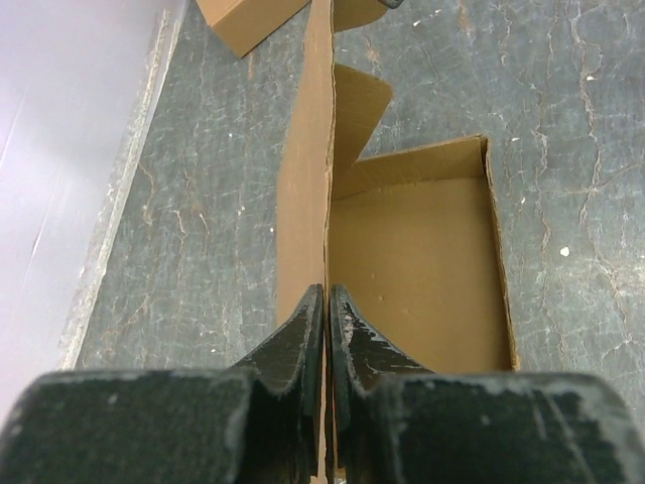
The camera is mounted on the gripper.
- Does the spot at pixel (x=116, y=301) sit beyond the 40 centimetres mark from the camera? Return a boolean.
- True
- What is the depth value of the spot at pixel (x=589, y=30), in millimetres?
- Approx. 354 millimetres.
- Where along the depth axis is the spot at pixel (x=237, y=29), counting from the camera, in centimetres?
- Approx. 49.1 centimetres.
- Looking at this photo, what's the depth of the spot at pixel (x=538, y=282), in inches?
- Approx. 12.8 inches.
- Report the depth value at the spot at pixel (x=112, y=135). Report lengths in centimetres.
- Approx. 54.5 centimetres.
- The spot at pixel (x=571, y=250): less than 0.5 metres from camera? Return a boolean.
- True
